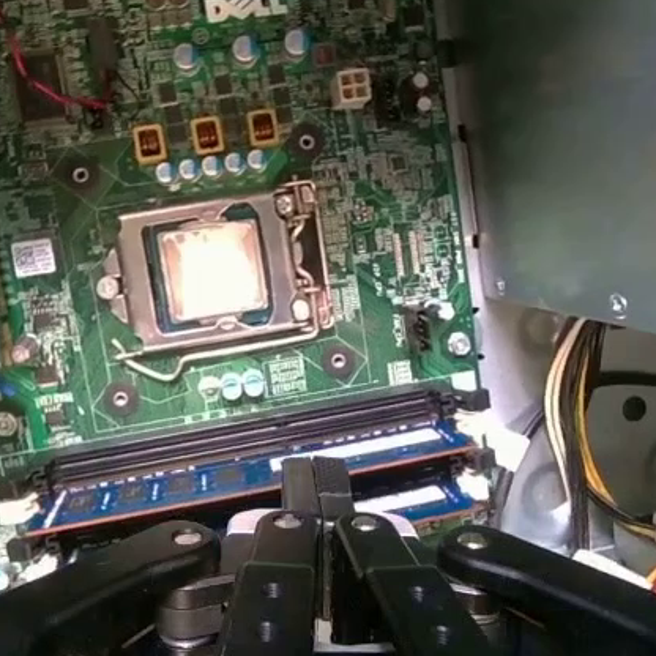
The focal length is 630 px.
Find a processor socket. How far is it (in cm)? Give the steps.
Position in the image: (223, 273)
Endpoints: (101, 299), (324, 256)
Apparent size = √((324 − 101)² + (299 − 256)²) = 227 px
Actual size ≈ 7.6 cm
Distance = focal length × actual size / apparent size = 630 × 7.6 / 227 = 21.1 cm
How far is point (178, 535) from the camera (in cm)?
11.2
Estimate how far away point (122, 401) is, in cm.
21.1
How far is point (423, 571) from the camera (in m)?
0.097
